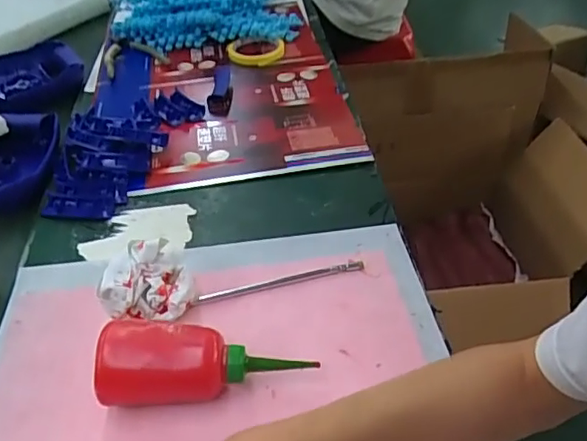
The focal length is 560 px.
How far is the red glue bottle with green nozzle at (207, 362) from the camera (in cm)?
44.9
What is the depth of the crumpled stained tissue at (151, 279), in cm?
51.3
